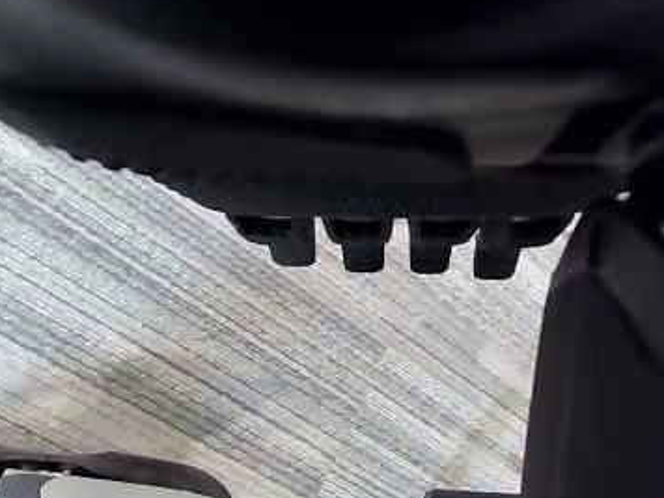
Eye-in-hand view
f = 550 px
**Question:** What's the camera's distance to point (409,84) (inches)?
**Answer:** 1.8 in

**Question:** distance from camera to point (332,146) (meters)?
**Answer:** 0.052 m

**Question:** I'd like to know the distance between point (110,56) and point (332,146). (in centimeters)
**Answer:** 1.9 cm

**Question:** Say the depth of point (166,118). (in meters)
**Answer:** 0.052 m

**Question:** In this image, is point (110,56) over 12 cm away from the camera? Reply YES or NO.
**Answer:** NO

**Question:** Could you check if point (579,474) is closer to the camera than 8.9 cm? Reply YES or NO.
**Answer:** YES

